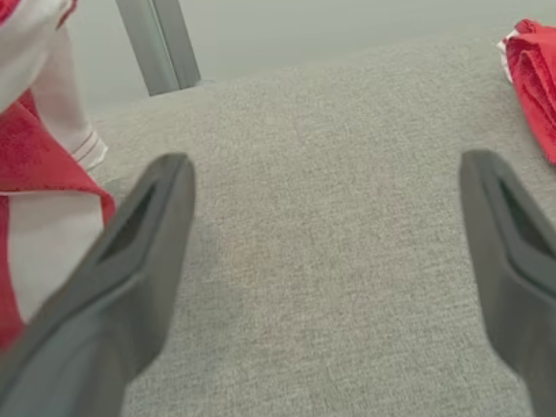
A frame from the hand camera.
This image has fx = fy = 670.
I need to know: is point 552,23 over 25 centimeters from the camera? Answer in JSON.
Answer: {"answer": true}
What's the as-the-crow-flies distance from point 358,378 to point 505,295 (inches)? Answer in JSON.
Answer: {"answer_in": 7.2}
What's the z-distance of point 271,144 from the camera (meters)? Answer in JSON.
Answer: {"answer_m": 0.407}
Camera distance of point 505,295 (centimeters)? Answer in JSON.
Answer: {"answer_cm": 8.7}
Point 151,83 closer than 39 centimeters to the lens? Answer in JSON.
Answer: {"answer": false}
